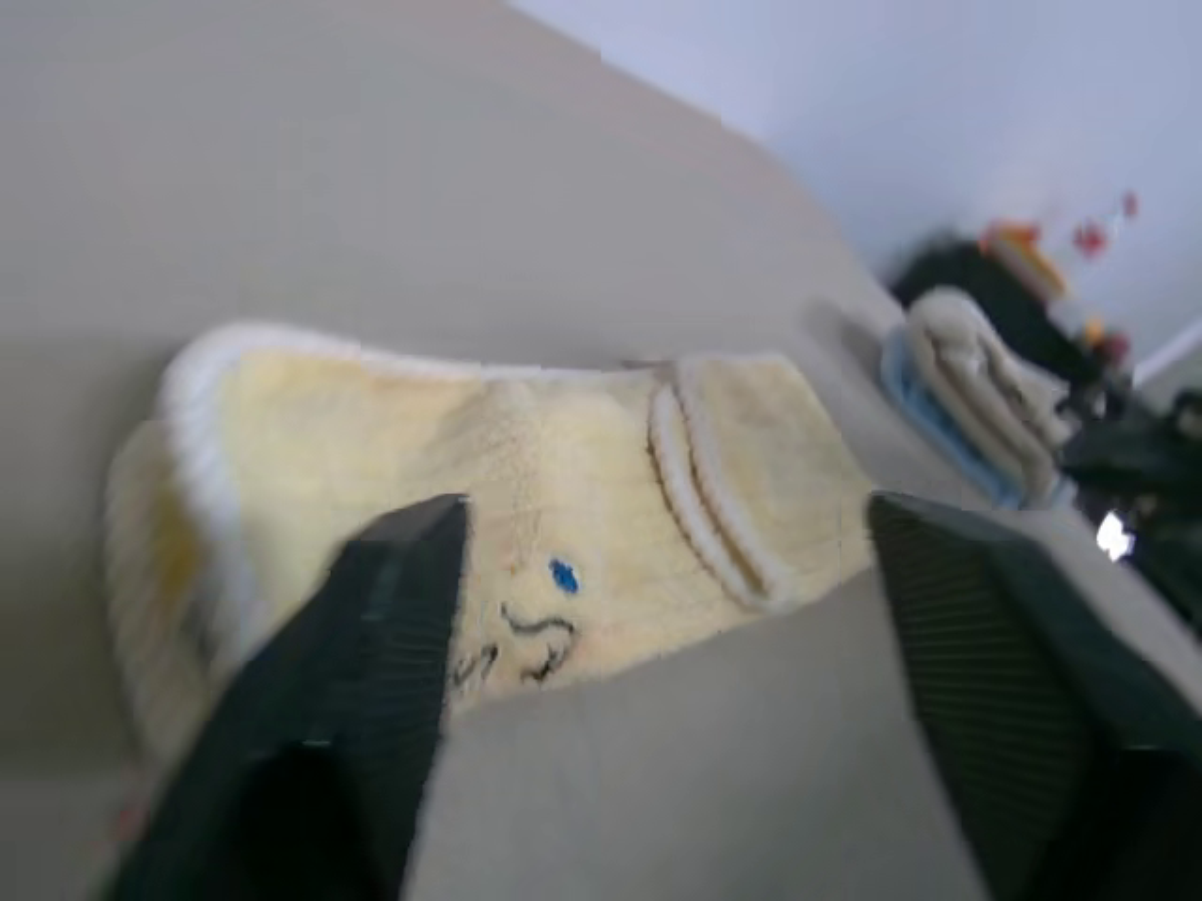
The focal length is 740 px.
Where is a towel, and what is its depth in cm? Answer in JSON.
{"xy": [297, 432], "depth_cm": 17.3}
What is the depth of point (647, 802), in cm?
19.0
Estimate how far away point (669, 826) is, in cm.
19.0
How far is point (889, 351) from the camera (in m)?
0.569
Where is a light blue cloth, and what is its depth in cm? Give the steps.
Location: (904, 383)
Opposite edges: (883, 345), (1001, 506)
Size in the image = √((1001 − 883)² + (506 − 345)²) = 200 px
Physical size ≈ 15.0 cm
Distance from the camera = focal length × physical size ÷ size in the image = 740 × 15.0 ÷ 200 = 55.5 cm
